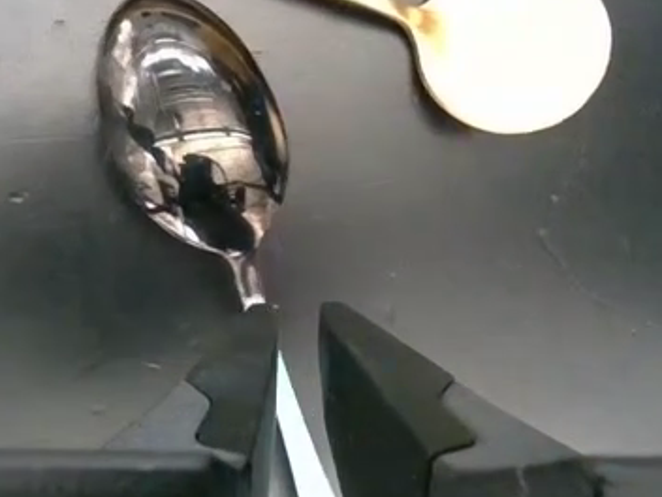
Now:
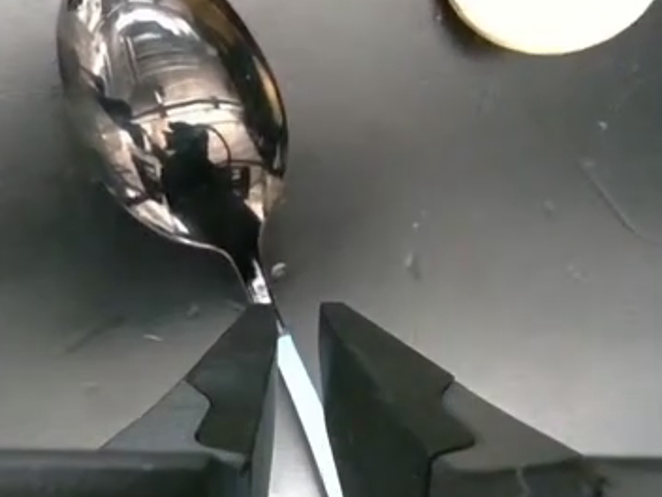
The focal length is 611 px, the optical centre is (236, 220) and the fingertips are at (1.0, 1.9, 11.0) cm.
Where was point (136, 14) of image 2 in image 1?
[161, 53]
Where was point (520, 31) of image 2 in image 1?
[486, 112]
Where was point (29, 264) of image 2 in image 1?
[49, 294]
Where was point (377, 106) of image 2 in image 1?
[363, 172]
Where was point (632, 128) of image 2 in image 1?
[581, 203]
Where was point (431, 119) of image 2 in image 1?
[409, 186]
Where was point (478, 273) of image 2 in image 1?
[447, 325]
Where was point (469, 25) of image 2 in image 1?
[441, 106]
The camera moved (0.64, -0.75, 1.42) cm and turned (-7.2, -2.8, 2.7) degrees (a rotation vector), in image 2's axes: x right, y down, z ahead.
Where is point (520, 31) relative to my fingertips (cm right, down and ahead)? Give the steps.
In image 1: (486, 112)
Lens distortion: small, but there's too little parallax to triangulate reliably
Estimated depth ≈ 11.7 cm
Right of the camera = (x − centre x) × depth ÷ focal length = (520 − 236) × 11.7 ÷ 611 = 5.4 cm
Down from the camera = (y − centre y) × depth ÷ focal length = (31 − 220) × 11.7 ÷ 611 = -3.6 cm
From the fingertips = (right, down, depth) − fingertips = (5.4, -3.6, 11.7) − (1.0, 1.9, 11.0) = (4.4, -5.5, 0.7) cm
Between the fingers? no
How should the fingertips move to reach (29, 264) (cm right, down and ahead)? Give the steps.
In image 1: (49, 294)
Lens distortion: small
Corrected for the turn = (49, 294) rotated by (7.2, 2.8, -2.7) degrees = (84, 224)
Disparity in x = 84 − 29 = 55 px
Pixels from centre = 84 − 236 = -152 px
Depth = (focal length × move right − pixels from centre × move ahead) ÷ disparity = (611 × 0.64 − (-152) × 1.42) ÷ 55 = (391.04 − (-215.84)) ÷ 55 = 606.88 ÷ 55 = 11.0 cm
Right of the camera = (x − centre x) × depth ÷ focal length = (29 − 236) × 11.0 ÷ 611 = -3.7 cm
Down from the camera = (y − centre y) × depth ÷ focal length = (264 − 220) × 11.0 ÷ 611 = 0.8 cm
From the fingertips = (right, down, depth) − fingertips = (-3.7, 0.8, 11.0) − (1.0, 1.9, 11.0) = (-4.7, -1.1, 0.0) cm
Between the fingers? maybe
